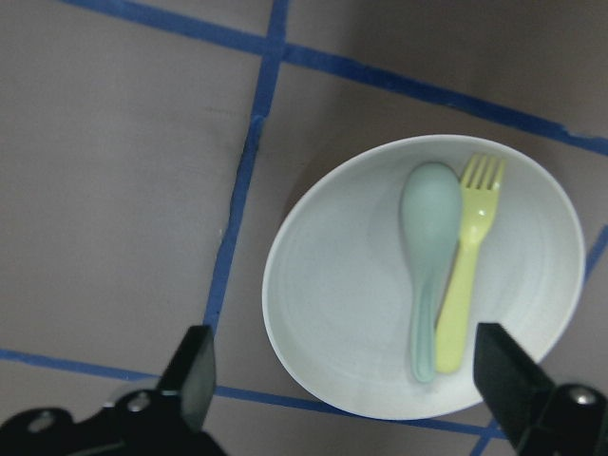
**Question:** Determine the lateral and vertical displacement of the end effector required to align it with the slim pale-yellow plastic fork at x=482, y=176 in the gripper's own frame. Give it in meters. Digits only. Use signs: + is right and up.
**Answer:** 0.084, 0.047

**Question:** How far are the gripper fingertips from the round off-white plate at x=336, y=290 in meters? Digits only.
**Answer:** 0.130

**Question:** After a 0.05 metres push forward along its pointing axis, is the end effector still shy of the slim pale-yellow plastic fork? Yes or no?
**Answer:** yes

